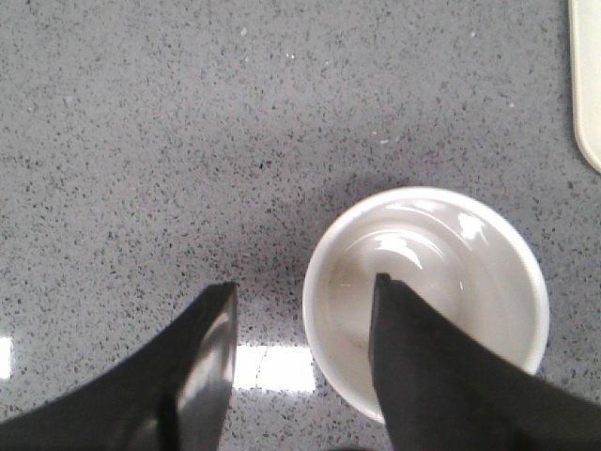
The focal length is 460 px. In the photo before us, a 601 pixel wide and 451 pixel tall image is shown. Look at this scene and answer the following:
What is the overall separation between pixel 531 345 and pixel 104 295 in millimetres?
229

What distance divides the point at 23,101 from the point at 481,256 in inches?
11.42

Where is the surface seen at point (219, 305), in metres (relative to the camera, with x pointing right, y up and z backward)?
(-0.018, -0.023, -0.103)

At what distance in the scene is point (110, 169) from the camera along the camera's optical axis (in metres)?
0.289

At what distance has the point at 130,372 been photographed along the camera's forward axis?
75mm

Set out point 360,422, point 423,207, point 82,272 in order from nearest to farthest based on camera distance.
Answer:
point 423,207 → point 360,422 → point 82,272

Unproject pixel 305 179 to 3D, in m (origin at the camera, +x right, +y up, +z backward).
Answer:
(0.003, 0.015, -0.281)

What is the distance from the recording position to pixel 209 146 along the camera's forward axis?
288 millimetres

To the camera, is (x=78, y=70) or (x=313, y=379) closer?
(x=313, y=379)

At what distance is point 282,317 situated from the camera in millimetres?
270

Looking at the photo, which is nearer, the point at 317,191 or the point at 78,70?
the point at 317,191

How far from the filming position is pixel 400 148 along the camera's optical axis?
0.919 ft

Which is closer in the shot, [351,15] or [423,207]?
[423,207]

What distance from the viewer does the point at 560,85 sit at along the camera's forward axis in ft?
0.916

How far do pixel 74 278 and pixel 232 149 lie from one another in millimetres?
123

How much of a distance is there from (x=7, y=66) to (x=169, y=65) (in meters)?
0.108

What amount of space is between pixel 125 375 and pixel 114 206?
0.754ft

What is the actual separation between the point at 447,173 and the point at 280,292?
122 mm

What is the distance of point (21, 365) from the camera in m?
0.275

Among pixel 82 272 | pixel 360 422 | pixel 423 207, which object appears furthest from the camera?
pixel 82 272

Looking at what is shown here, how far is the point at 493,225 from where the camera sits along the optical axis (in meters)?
0.188

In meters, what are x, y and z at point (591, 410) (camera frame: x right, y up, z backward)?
(0.040, -0.028, -0.064)

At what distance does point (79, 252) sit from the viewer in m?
0.283
